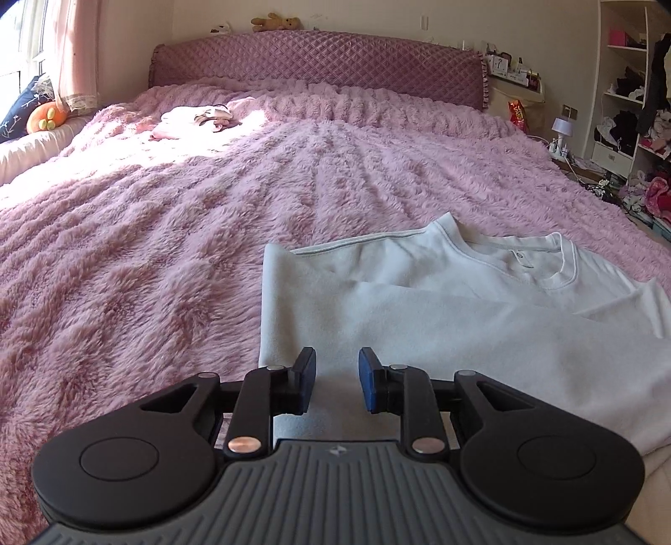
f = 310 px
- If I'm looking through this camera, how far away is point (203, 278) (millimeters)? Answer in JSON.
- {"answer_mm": 230}
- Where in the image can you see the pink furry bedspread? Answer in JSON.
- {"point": [167, 234]}
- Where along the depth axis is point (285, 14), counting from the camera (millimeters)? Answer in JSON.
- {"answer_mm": 1450}
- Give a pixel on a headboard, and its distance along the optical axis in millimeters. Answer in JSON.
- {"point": [318, 63], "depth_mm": 1435}
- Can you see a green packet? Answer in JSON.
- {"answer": false}
